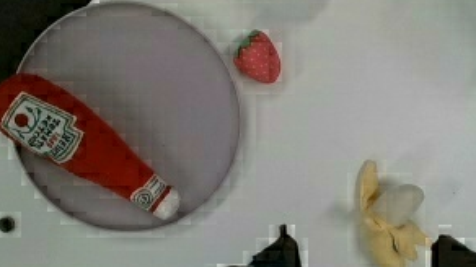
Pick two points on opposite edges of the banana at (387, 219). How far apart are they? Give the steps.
Actual size ≈ 5.7 cm
Edge pixels: (357, 222), (411, 217)
Size in pixels = √((411 - 357)² + (222 - 217)²) = 54 px
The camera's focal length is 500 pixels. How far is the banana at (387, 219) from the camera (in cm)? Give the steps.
Depth = focal length × actual size / size in pixels = 500 × 5.7 / 54 = 52.8 cm
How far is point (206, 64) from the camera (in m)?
0.54
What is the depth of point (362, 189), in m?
0.55
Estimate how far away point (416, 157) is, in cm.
55.2
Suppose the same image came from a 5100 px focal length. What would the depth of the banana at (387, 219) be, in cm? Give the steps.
Depth = focal length × actual size / size in pixels = 5100 × 5.7 / 54 = 538.3 cm
